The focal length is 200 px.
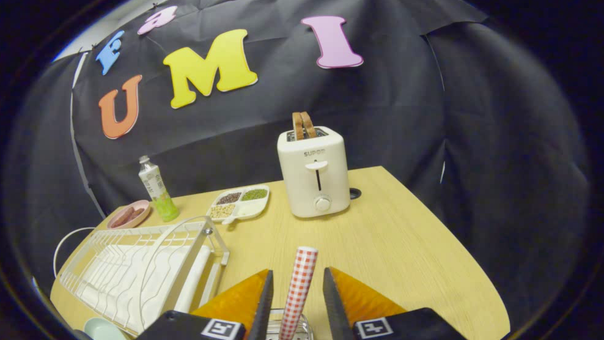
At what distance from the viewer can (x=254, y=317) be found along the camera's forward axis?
7.0 centimetres

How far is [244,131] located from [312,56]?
0.39 m

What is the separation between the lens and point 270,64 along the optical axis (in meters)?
0.59

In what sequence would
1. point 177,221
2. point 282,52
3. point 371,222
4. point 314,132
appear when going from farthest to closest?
point 282,52, point 177,221, point 314,132, point 371,222

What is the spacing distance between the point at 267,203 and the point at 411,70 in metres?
0.74

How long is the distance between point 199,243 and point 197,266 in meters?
0.10

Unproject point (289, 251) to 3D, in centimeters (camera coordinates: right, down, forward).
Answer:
(-2.1, 15.5, 30.5)

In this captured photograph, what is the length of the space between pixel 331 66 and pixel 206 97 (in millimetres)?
455

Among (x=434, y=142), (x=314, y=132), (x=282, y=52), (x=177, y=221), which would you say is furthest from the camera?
(x=434, y=142)

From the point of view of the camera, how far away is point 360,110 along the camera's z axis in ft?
2.12

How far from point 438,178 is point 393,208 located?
52.8cm

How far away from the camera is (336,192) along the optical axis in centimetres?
34.6

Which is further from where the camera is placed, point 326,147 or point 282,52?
point 282,52

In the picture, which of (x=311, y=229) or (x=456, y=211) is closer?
(x=311, y=229)

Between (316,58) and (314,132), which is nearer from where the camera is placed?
(314,132)

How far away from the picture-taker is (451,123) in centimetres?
56.4

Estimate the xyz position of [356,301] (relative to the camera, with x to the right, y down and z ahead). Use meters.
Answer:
(0.031, 0.083, 0.083)

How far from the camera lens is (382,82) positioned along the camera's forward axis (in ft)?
1.98

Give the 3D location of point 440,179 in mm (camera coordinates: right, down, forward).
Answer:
(599, 25, 698)

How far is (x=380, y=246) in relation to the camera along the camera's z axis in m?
0.27

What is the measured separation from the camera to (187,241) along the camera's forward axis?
0.37m

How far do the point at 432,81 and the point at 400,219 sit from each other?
659mm

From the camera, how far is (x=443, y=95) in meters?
0.56
